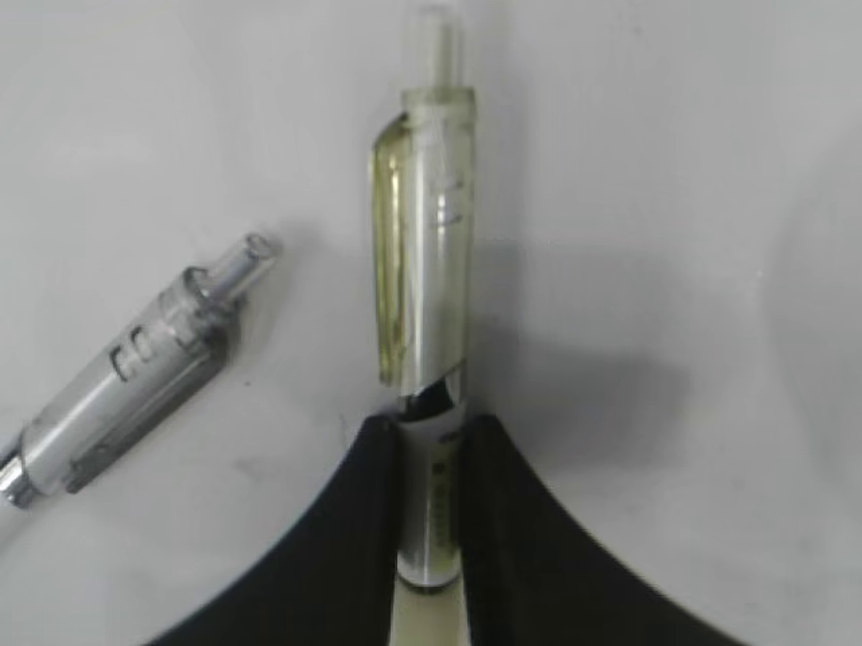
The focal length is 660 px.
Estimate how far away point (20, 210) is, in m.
0.107
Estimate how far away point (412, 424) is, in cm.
10.7
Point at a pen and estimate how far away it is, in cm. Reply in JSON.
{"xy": [423, 162], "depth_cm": 9.5}
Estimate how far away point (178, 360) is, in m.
0.106
